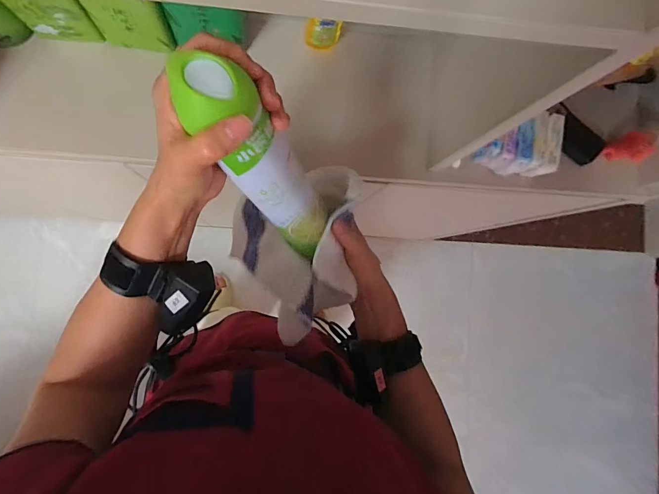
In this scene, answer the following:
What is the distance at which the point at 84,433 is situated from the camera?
30.4 centimetres

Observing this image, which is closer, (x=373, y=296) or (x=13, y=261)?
(x=373, y=296)

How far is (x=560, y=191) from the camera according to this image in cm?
79.9

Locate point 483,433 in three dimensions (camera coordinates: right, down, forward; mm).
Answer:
(665, 815, 1720)

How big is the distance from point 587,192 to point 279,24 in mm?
619

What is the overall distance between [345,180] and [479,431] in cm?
169.2

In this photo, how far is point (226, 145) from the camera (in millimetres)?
221

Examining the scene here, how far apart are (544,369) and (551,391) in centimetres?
9.7

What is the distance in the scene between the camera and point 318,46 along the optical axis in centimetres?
53.5

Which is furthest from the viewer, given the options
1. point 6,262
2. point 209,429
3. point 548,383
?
point 548,383

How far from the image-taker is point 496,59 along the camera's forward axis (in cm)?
44.0

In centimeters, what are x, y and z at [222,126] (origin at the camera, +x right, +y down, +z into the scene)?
(-6.2, -6.9, 21.7)

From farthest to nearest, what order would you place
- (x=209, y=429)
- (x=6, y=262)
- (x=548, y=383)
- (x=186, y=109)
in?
(x=548, y=383), (x=6, y=262), (x=209, y=429), (x=186, y=109)

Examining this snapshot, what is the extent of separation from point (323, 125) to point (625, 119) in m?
0.503

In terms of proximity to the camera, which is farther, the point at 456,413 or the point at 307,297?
the point at 456,413

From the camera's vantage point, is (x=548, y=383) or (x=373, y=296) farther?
(x=548, y=383)

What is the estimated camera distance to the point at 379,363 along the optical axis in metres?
0.418

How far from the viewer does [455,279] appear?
1668mm

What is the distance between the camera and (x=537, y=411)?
1765mm

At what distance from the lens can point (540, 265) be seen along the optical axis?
1845 mm

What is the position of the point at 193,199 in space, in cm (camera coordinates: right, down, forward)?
(-10.3, -3.6, 28.3)

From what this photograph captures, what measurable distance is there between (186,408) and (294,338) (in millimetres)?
165

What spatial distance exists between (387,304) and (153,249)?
26.4 centimetres
